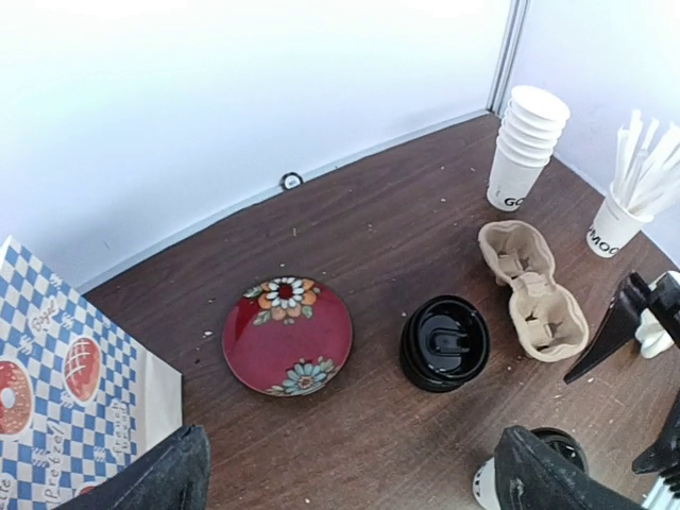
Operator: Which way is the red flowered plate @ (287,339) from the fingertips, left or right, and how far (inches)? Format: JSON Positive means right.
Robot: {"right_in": -3.1}
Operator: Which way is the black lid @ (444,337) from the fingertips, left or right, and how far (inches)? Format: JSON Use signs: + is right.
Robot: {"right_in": 3.6}
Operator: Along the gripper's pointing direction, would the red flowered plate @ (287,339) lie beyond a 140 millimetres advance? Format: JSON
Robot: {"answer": true}
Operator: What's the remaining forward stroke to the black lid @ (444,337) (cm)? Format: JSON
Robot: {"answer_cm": 22.5}
